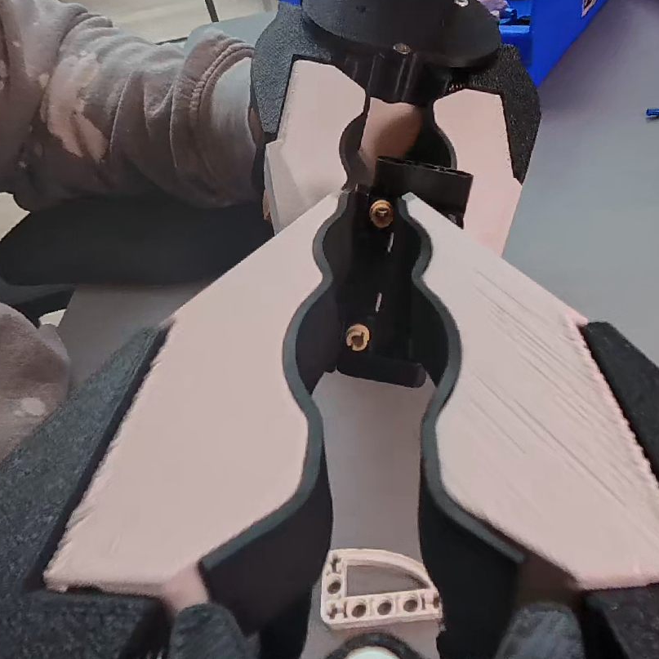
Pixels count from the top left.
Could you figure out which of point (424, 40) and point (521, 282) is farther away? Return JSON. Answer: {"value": "point (424, 40)"}
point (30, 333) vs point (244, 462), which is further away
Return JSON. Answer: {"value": "point (30, 333)"}
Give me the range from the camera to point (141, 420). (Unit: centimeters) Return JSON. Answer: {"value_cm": 8.4}
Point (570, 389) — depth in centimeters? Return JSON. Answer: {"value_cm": 8.4}
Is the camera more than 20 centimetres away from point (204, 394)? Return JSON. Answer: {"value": false}
